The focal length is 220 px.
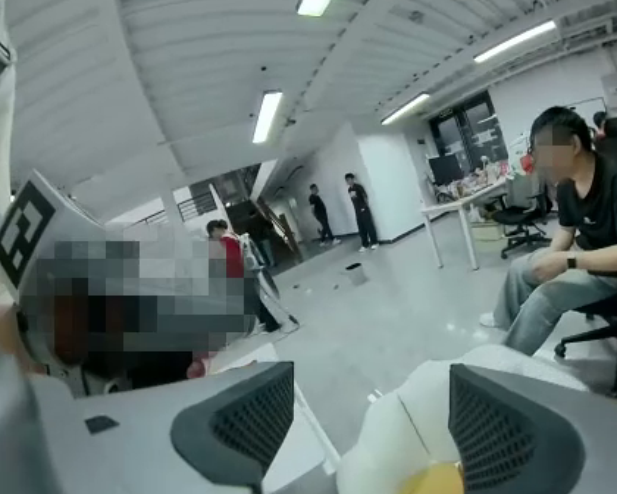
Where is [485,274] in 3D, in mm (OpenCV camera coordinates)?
(1770, 271, 1780)

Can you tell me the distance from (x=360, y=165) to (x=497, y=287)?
392.7cm

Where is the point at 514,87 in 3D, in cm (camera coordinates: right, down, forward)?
(389.7, -336.0, 269.9)

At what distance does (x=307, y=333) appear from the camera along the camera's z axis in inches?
91.99

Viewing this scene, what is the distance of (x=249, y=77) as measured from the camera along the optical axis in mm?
2386

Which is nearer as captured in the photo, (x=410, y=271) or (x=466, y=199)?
(x=466, y=199)

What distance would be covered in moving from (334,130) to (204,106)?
3178 millimetres

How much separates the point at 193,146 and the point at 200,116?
90.8 centimetres

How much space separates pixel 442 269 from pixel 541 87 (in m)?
4.276

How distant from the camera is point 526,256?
0.809 m

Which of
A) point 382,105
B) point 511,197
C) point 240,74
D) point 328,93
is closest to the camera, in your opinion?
point 511,197

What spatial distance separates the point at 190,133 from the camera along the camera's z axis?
121.80 inches

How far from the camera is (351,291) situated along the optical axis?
9.678 ft

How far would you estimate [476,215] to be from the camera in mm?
2613

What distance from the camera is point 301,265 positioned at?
498.7 cm

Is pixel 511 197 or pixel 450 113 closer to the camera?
pixel 511 197

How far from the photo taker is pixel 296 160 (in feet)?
19.056

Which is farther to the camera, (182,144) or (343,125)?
(343,125)

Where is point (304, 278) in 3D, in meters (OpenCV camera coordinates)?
(-0.090, 0.680, 4.824)

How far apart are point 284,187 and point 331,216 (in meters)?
1.547

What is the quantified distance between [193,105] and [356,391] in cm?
346.1

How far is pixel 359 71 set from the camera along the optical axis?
281.1cm

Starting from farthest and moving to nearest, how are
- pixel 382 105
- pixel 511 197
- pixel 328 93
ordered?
pixel 382 105 > pixel 328 93 > pixel 511 197
